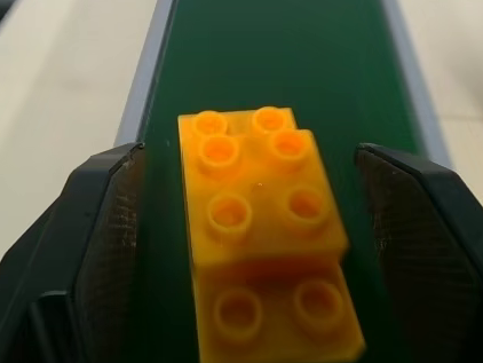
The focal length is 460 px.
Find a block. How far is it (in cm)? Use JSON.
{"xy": [267, 234], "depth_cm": 8.8}
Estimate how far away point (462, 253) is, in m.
0.06
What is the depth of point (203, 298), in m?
0.09
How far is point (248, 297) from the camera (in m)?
0.09
